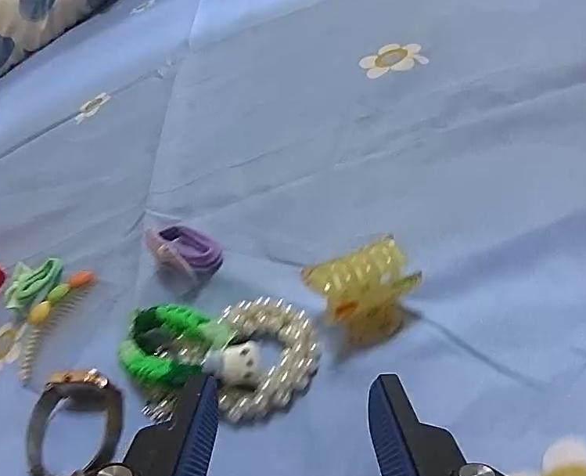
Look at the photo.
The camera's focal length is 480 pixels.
Operator: whats closer to the camera point <303, 234> or point <365, 396>
Answer in a sentence.
Robot: Checking point <303, 234> against point <365, 396>, the one with less depth is point <365, 396>.
Operator: Tell me the distance between the camera and point <211, 140>. Answer in a sentence.
Robot: Point <211, 140> sits 34.1 cm from the camera.
Operator: Point <492, 138> to point <303, 234>, how far? Answer in a sentence.
Robot: The direct distance between point <492, 138> and point <303, 234> works out to 11.7 cm.
Operator: Give me the range from the camera to point <492, 138>. Answer in a sentence.
Robot: The z-distance from the camera to point <492, 138> is 24.5 cm.
Operator: What distance is there between point <77, 366> and point <211, 140>? Answer in a sentence.
Robot: A straight line from point <77, 366> to point <211, 140> would be 18.3 cm long.
Operator: I'm trying to tell which is farther from the camera, point <368, 319> or point <77, 366>. Answer in a sentence.
Robot: Checking point <368, 319> against point <77, 366>, the farther from the camera turns out to be point <77, 366>.
